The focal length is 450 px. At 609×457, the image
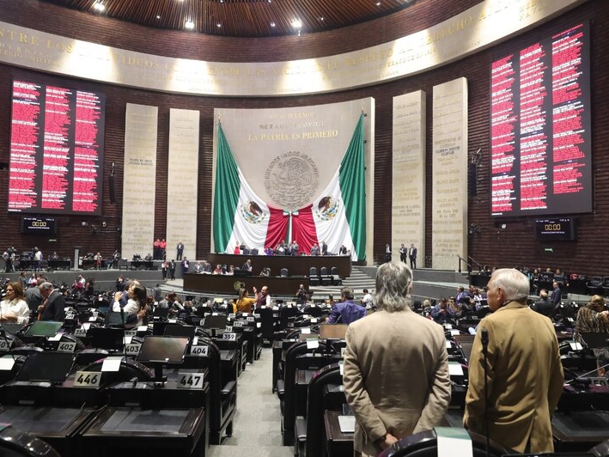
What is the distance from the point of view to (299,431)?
3.09 metres

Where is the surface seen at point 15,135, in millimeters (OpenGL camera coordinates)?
(-10889, 3518, -17088)

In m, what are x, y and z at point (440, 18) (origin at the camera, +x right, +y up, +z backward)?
(5.03, 7.77, -16.50)

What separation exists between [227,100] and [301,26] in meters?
4.70

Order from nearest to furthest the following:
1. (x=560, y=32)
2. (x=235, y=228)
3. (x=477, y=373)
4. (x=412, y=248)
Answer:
1. (x=477, y=373)
2. (x=560, y=32)
3. (x=412, y=248)
4. (x=235, y=228)

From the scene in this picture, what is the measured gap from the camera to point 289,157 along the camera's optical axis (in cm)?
2011

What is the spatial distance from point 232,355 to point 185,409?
1672 mm

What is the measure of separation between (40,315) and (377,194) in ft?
47.8

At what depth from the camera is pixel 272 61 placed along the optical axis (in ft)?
67.5

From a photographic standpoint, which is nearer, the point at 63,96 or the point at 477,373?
the point at 477,373

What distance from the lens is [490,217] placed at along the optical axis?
14705 mm

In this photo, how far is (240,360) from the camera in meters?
5.82

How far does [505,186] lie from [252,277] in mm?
8332

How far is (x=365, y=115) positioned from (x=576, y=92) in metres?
8.16

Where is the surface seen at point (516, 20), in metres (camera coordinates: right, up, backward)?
(6.54, 6.42, -13.70)

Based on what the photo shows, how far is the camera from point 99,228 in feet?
61.1

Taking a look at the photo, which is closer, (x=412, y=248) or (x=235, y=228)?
(x=412, y=248)

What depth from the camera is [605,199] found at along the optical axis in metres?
11.5

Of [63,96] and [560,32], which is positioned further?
[63,96]

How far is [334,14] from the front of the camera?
1886 cm

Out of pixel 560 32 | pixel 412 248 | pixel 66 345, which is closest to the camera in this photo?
pixel 66 345

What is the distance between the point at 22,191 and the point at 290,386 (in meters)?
17.3

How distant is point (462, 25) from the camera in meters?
15.6
